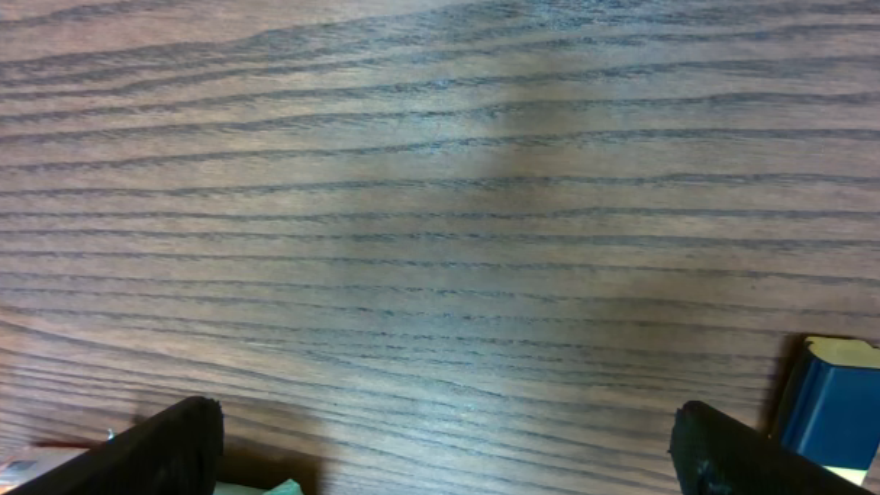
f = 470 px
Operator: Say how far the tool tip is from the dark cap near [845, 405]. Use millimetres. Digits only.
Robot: 112
